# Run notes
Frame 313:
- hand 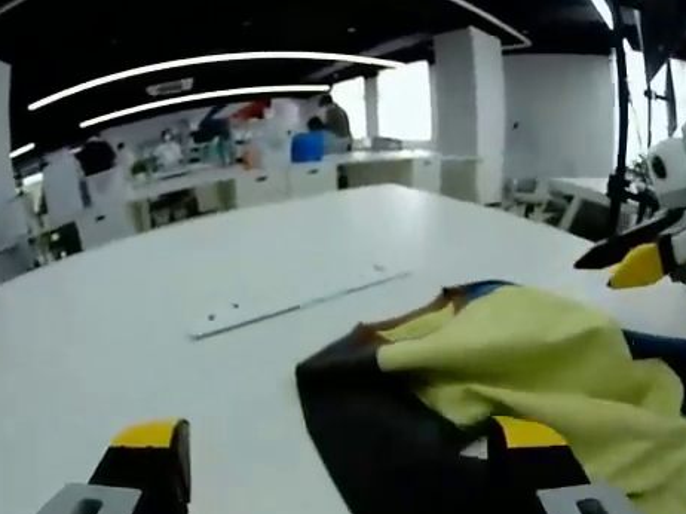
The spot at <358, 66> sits 18.1 ft from the camera.
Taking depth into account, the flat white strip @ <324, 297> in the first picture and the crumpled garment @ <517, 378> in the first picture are 0.8 ft apart.
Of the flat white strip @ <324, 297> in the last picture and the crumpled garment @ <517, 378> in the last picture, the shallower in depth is the crumpled garment.
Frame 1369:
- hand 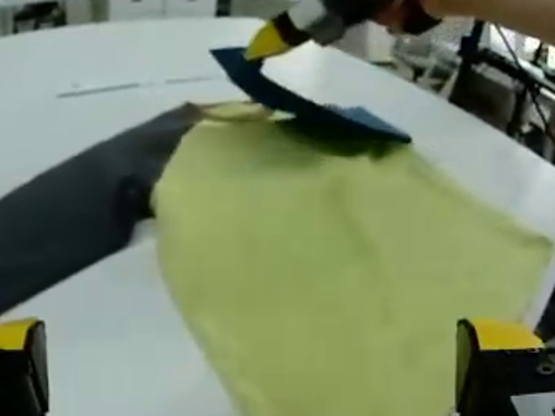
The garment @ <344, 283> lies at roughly 0.8 ft from the camera.
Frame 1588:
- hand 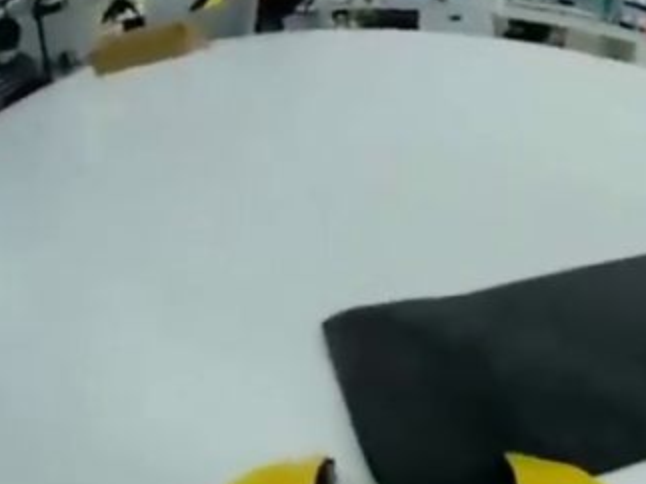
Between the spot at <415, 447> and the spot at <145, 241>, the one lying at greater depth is the spot at <145, 241>.
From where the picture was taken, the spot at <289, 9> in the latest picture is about 4.1 ft away.
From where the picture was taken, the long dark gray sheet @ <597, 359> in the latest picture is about 0.4 ft away.
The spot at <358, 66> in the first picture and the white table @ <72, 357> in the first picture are 21.7 ft apart.
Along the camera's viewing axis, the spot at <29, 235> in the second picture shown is 0.7 ft out.
